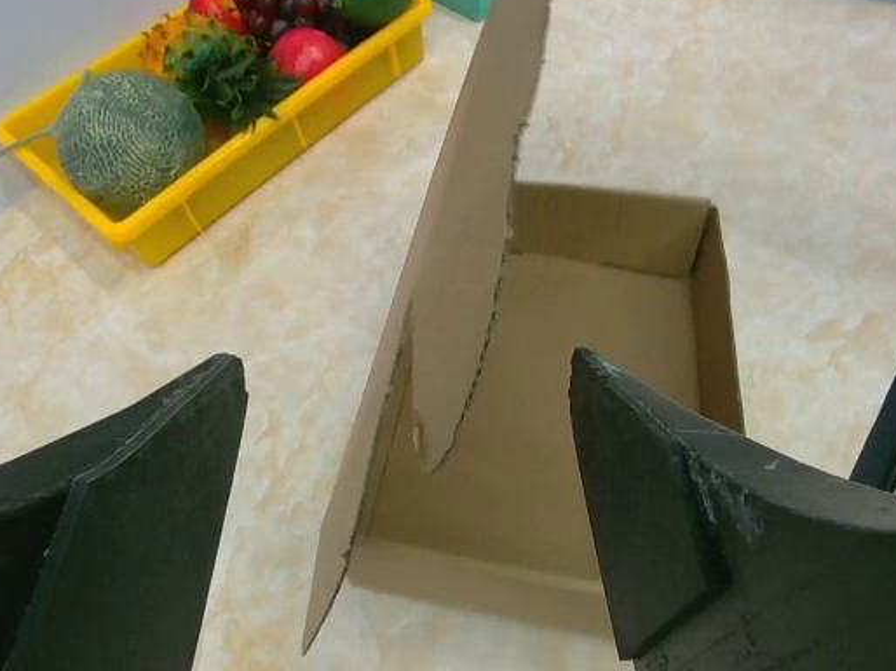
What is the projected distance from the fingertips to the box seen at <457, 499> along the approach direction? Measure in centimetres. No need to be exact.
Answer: approximately 8 cm
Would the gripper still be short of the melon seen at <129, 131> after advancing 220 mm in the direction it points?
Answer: yes
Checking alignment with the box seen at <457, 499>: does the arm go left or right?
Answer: right
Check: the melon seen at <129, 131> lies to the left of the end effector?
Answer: yes
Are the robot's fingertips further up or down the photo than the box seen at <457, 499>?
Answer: up
